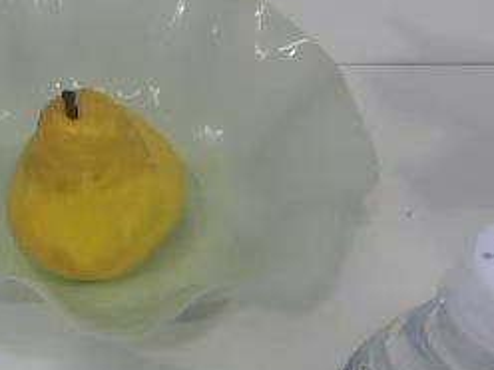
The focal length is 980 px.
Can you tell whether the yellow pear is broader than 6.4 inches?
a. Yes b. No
b.
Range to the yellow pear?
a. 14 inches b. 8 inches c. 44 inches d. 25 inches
a.
